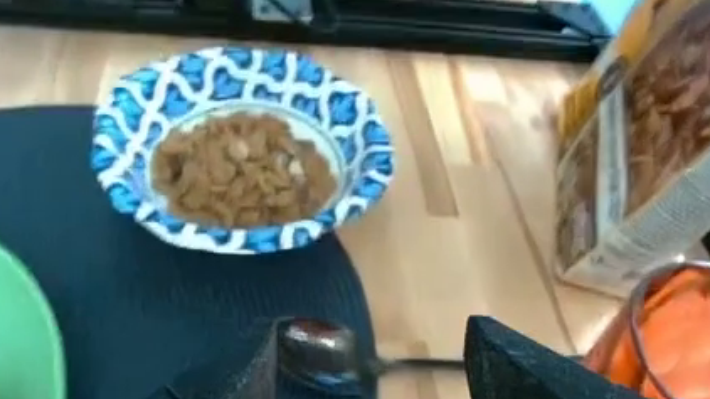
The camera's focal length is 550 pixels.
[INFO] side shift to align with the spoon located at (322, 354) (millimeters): 15 to the left
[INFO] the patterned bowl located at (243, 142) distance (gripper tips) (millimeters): 297
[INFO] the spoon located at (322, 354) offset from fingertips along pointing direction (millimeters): 153
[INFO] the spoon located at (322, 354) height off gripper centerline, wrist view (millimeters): 94 down
